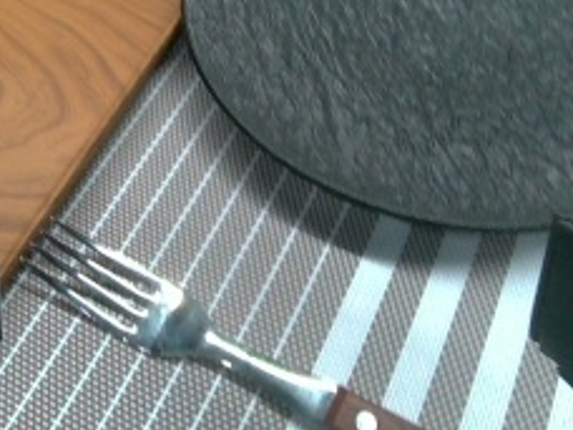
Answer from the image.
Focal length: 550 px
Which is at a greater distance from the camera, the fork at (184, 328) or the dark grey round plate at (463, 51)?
The dark grey round plate
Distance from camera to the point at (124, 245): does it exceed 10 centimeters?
Yes
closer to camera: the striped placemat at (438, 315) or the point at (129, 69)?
The striped placemat at (438, 315)
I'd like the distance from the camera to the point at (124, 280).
18.0 centimeters
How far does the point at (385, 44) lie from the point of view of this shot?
22.1 centimeters
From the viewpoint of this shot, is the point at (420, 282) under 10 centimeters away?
No
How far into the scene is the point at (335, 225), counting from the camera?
19.8 centimeters
